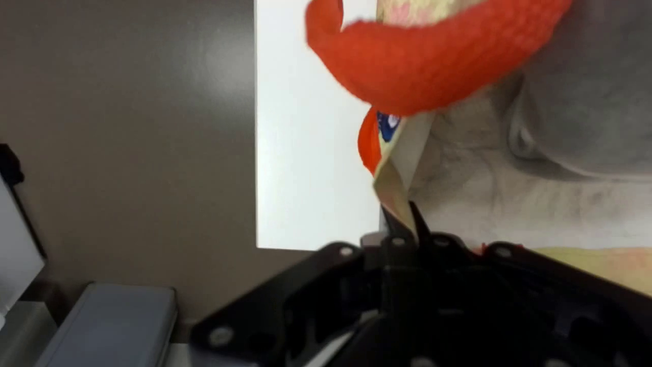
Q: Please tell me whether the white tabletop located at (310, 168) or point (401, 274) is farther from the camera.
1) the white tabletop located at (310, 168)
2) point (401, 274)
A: 1) the white tabletop located at (310, 168)
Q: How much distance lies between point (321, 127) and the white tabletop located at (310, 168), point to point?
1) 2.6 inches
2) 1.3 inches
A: 1) 2.6 inches
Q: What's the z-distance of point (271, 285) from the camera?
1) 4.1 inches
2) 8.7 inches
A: 1) 4.1 inches
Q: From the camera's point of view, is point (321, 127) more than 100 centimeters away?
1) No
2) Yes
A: 1) No
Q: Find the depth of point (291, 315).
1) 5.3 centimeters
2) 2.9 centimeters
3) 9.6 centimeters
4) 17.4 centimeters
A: 3) 9.6 centimeters
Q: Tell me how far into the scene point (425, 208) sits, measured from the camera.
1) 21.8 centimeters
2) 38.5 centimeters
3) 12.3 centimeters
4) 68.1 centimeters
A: 1) 21.8 centimeters
